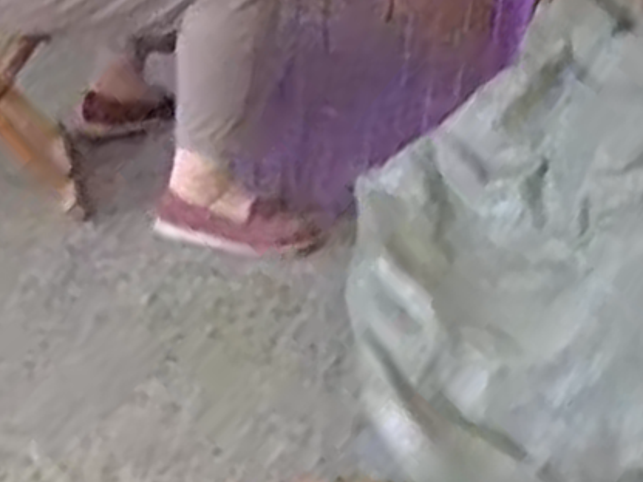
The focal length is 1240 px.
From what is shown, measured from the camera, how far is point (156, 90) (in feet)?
7.217

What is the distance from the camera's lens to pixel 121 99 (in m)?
2.123

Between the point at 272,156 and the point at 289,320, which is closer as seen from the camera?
the point at 289,320

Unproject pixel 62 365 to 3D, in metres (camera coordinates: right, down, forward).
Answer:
(-0.331, 0.159, 1.600)

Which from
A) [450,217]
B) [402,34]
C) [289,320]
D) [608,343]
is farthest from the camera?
[402,34]

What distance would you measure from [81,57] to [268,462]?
2.394 ft

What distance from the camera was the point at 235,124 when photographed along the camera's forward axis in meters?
1.843

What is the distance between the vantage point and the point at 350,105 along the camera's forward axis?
6.168ft

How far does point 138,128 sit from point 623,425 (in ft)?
3.799

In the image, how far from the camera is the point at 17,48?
1786 mm

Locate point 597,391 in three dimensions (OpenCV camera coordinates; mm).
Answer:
(298, 163, 1318)

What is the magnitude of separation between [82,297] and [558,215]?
27.26 inches

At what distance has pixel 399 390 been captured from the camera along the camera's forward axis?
138.5 cm

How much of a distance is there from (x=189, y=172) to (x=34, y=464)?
583 millimetres

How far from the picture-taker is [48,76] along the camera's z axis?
184.9cm

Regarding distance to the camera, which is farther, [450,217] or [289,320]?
[289,320]

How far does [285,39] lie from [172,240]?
34.5cm

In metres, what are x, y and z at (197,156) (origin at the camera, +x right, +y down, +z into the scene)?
(-0.185, -0.125, 1.854)

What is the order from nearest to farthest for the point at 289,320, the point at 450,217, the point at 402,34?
the point at 450,217
the point at 289,320
the point at 402,34

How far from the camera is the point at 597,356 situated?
4.334 feet

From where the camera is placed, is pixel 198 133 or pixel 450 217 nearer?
pixel 450 217

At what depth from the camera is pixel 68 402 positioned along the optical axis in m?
1.531

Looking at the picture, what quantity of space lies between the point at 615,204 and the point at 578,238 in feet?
0.191
